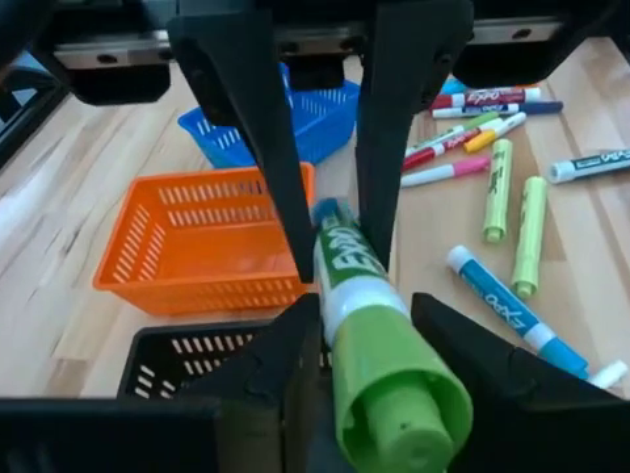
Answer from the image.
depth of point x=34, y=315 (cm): 35.1
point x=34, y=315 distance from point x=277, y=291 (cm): 21.1
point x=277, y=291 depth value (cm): 29.6
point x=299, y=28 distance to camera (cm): 13.4
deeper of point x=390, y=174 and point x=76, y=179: point x=76, y=179
